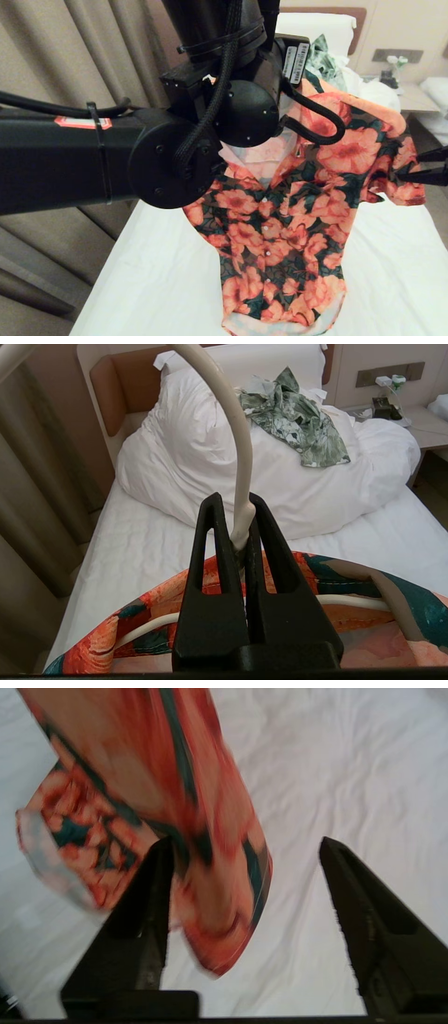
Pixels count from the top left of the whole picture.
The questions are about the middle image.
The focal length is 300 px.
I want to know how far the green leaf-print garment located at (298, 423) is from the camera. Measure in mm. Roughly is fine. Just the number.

945

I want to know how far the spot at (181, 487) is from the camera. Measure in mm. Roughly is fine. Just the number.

1059

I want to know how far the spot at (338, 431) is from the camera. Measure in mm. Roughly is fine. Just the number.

1019

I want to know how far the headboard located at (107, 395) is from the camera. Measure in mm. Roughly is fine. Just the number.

1402

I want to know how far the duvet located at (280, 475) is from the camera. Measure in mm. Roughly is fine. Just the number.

929

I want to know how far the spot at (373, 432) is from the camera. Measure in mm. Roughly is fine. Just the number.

1241

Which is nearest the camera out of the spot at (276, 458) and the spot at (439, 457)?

spot at (276, 458)

